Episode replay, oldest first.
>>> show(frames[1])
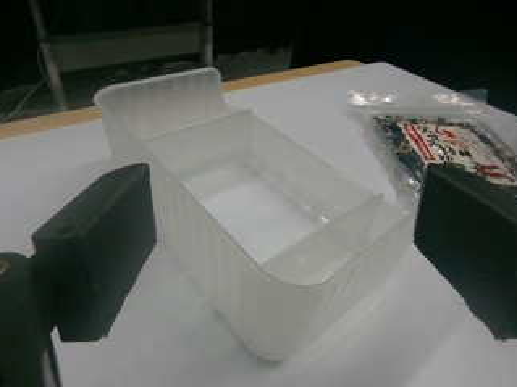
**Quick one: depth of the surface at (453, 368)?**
~219 mm

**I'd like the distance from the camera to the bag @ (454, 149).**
~399 mm

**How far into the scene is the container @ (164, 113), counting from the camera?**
~317 mm

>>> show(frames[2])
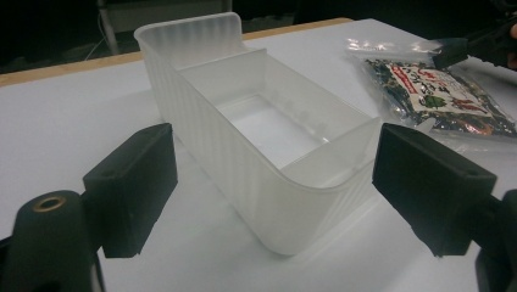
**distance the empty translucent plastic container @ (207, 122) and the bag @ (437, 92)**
~329 mm

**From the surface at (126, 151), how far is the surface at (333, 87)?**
~344 mm

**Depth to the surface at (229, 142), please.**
~157 mm

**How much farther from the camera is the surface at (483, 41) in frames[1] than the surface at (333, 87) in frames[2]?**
486 mm

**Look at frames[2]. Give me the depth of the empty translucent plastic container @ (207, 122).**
~175 mm

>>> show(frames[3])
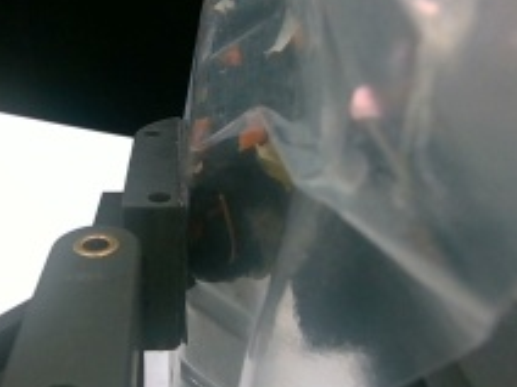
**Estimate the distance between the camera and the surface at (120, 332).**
~60 mm

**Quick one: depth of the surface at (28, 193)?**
~454 mm

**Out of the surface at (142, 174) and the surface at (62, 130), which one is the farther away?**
The surface at (62, 130)

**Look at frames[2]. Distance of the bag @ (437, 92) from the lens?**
~351 mm

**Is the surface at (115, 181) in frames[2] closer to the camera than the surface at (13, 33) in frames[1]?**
Yes

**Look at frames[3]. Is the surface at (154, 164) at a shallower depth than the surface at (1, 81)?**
Yes

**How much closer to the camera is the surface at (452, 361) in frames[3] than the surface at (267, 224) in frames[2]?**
102 mm

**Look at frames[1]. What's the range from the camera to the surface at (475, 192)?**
~84 mm

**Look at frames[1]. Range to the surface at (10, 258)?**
~67 mm

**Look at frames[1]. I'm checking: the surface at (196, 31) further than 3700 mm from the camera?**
No

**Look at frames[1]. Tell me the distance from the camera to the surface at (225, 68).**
~2367 mm

